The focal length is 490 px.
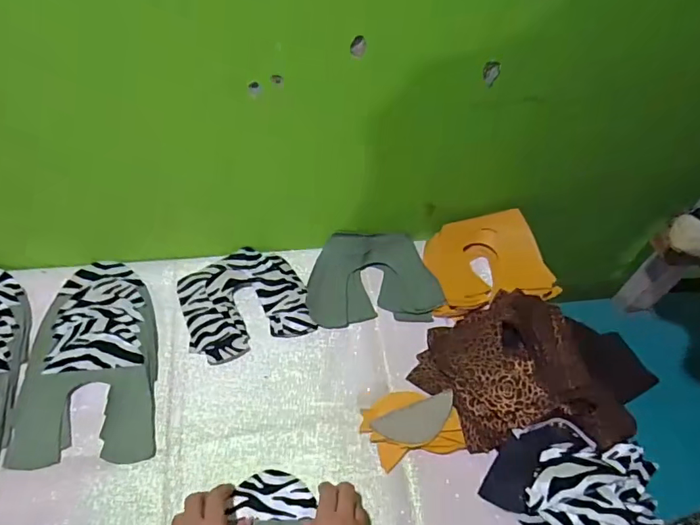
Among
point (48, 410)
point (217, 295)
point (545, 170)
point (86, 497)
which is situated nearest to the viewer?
point (86, 497)

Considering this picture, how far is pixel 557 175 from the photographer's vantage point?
0.72 m

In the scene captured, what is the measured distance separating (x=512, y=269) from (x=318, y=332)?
280 mm

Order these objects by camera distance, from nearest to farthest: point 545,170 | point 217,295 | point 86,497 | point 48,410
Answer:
point 86,497
point 48,410
point 217,295
point 545,170

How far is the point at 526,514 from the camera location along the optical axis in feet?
1.66

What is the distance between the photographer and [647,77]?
619 millimetres

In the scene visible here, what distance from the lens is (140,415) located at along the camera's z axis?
551 millimetres

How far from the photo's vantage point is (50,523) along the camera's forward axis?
0.47 metres

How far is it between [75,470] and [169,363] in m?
0.15

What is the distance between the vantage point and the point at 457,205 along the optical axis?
2.512 ft

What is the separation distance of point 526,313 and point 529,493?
0.22 metres

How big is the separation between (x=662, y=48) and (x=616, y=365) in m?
0.47

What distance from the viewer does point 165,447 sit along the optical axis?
53.6cm

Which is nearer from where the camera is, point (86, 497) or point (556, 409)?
point (86, 497)

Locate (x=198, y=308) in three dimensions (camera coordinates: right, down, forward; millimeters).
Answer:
(-203, 63, 643)

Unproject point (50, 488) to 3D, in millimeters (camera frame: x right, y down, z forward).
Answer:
(-323, 244, 497)

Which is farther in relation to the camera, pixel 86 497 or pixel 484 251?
pixel 484 251

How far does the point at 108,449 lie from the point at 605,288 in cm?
76.8

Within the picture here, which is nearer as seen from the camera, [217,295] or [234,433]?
[234,433]

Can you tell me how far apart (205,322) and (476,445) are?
1.214ft

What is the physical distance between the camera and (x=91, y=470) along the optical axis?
1.672ft

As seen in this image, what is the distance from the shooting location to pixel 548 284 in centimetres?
65.1

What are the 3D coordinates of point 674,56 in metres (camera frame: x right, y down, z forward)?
(0.375, -0.236, 0.592)
